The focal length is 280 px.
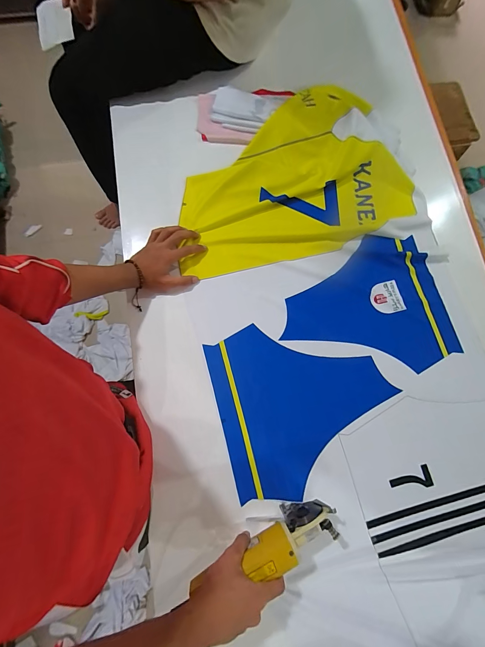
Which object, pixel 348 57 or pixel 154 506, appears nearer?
pixel 154 506

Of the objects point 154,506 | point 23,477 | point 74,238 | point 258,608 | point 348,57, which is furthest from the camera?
point 74,238

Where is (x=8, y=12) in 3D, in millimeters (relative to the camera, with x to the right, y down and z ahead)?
(-1442, -1917, 1752)

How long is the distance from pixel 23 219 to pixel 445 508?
2.049 metres

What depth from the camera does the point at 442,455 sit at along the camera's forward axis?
535 millimetres

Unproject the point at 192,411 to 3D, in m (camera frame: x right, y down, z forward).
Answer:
(-0.096, 0.168, 0.541)

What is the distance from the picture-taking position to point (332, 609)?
48.4 cm

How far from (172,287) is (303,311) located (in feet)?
0.894

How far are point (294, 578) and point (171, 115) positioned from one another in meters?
1.003

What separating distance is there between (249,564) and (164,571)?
18.1 cm

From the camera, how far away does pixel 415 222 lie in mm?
618

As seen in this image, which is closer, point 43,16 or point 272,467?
point 272,467

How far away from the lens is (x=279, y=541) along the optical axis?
43.1cm

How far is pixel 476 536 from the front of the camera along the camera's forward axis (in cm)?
51.1

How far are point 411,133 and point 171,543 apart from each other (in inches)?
38.97

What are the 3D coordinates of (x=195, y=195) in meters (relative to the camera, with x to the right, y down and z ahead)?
(-0.103, -0.279, 0.620)

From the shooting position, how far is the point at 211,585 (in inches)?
14.89

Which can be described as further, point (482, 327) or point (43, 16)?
point (43, 16)

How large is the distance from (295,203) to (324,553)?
2.227 feet

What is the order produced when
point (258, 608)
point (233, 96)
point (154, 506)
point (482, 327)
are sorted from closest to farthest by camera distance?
point (258, 608) → point (154, 506) → point (482, 327) → point (233, 96)

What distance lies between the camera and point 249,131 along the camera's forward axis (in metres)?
0.656

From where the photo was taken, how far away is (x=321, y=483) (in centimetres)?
52.4

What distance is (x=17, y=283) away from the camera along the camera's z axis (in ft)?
1.240
